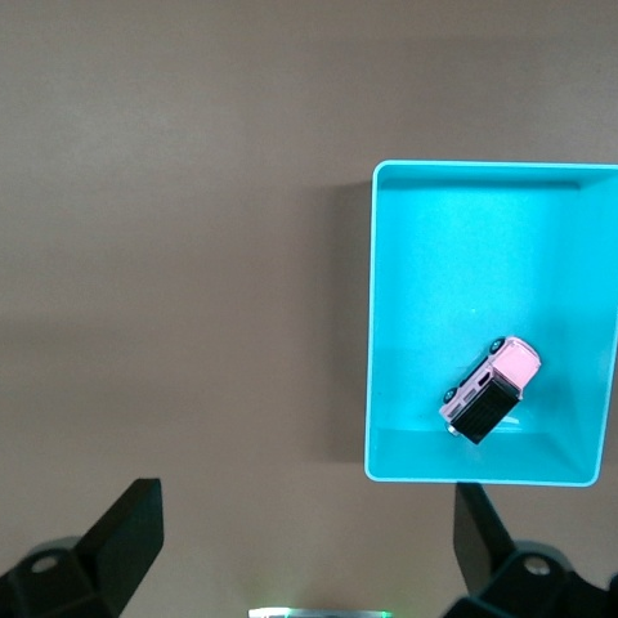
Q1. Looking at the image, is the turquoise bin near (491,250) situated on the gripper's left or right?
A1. right

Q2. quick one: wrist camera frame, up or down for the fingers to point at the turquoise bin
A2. up

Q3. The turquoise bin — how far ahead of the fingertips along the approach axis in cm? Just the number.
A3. 40.1

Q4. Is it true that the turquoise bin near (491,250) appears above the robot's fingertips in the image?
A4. yes

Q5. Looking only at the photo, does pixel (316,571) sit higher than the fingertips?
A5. no

